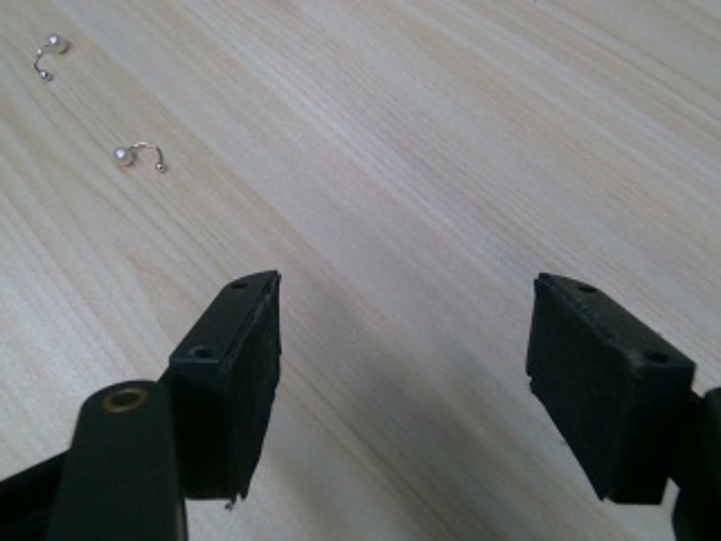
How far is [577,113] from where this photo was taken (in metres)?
0.15

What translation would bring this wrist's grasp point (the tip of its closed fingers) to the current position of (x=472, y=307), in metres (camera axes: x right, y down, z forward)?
(0.022, 0.004, 0.020)

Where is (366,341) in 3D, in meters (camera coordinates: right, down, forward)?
(0.001, 0.019, 0.131)

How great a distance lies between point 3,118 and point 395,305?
14.0 centimetres

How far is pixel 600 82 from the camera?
155mm

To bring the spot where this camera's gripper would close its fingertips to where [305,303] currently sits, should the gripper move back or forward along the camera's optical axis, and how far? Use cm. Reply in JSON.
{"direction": "forward", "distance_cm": 2.2}

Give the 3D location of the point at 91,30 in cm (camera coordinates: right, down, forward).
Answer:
(-9.3, -8.3, 16.7)

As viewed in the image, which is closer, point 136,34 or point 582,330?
point 582,330

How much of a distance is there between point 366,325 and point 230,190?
2.26 inches

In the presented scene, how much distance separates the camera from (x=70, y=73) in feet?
0.53

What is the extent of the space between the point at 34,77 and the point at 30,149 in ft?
0.09

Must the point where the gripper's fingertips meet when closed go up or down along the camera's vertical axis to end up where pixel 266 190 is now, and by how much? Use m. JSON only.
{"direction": "up", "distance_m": 0.030}

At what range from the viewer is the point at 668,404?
2.61 inches

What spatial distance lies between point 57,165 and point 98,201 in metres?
0.02

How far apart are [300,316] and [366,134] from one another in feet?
0.20

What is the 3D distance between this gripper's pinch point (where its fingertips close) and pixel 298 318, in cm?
3.3

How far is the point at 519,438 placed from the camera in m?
0.12

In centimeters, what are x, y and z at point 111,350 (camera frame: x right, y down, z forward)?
(-6.7, 2.2, 13.2)

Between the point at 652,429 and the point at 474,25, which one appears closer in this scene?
the point at 652,429

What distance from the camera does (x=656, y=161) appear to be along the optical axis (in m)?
0.14

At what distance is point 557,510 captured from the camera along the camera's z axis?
0.12 m

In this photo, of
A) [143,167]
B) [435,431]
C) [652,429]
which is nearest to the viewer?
[652,429]

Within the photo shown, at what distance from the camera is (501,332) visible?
13.0 centimetres

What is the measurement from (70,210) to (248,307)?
9.5 centimetres

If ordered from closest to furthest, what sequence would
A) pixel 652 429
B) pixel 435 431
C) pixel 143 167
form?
pixel 652 429
pixel 435 431
pixel 143 167

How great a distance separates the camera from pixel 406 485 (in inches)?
4.70

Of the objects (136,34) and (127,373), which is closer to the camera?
(127,373)
